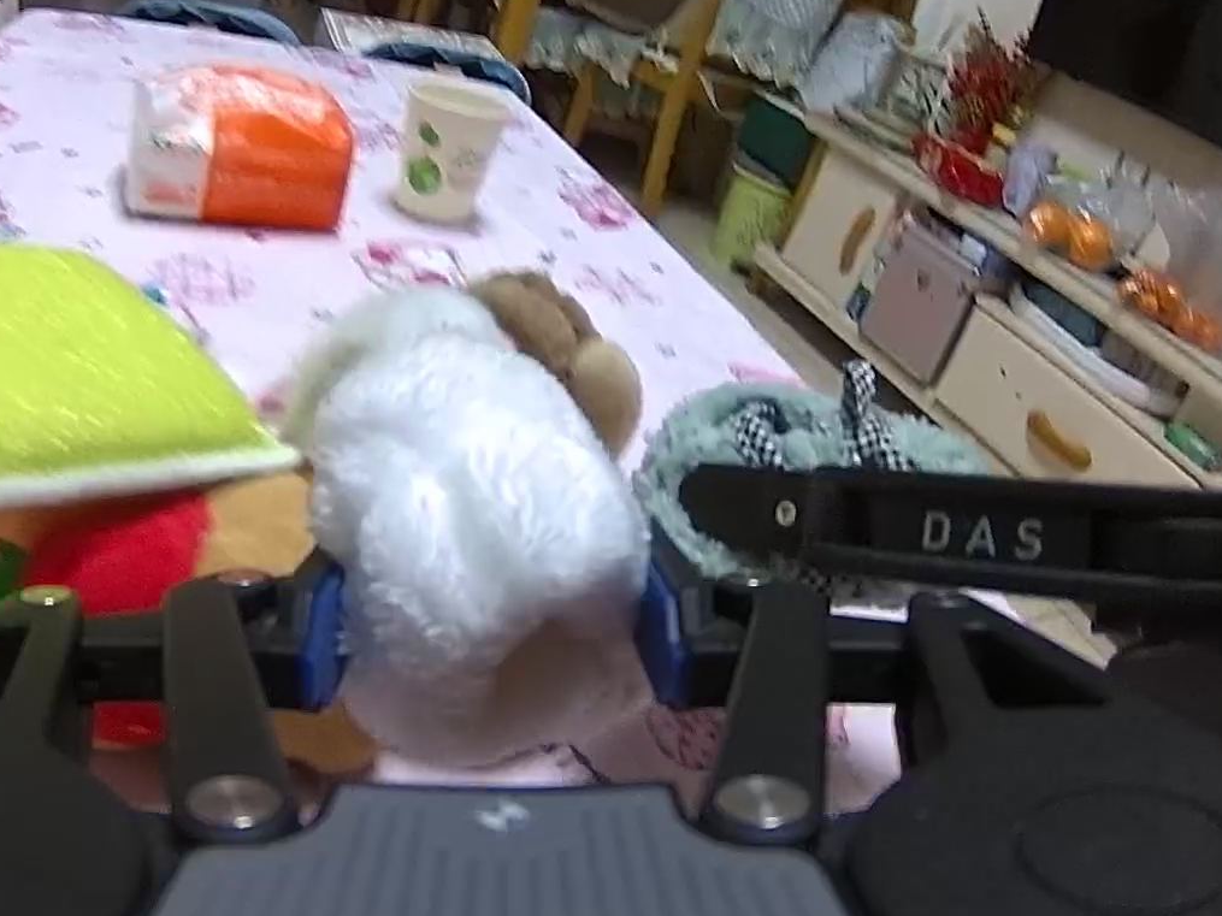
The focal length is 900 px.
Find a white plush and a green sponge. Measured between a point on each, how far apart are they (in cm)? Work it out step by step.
White plush: at (482, 524), depth ≈ 11.5 cm
Green sponge: at (54, 383), depth ≈ 16.6 cm
Difference in the image plane ≈ 8.8 cm
Depth difference = 16.6 - 11.5 = 5.1 cm
Distance = √(difference in the image plane² + depth difference²) = √(8.8² + 5.1²) = 10.2 cm
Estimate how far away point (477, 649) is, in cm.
11.3
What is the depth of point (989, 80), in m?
1.423
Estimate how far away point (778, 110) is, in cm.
173.5
